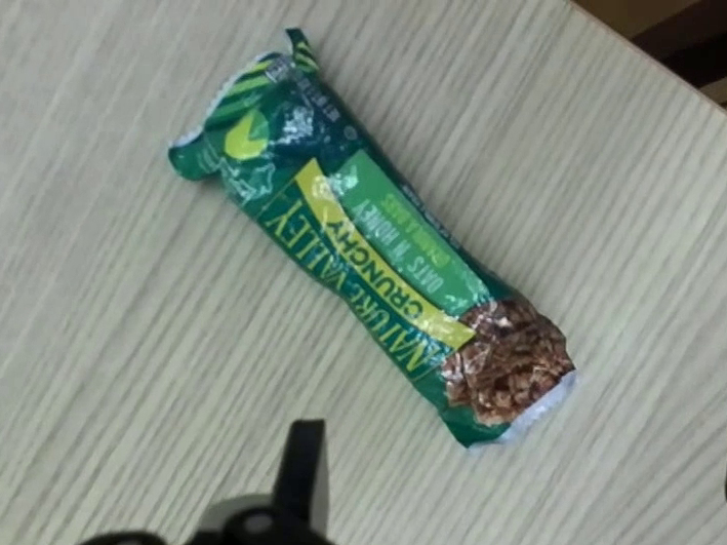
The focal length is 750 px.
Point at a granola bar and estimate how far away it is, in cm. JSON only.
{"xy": [372, 247], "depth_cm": 20.4}
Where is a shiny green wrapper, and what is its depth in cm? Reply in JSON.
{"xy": [274, 143], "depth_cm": 19.9}
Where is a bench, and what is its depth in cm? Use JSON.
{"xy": [33, 410], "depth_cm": 23.4}
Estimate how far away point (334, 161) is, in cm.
20.0
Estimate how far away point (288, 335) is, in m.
0.236
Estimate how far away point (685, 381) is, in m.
0.250
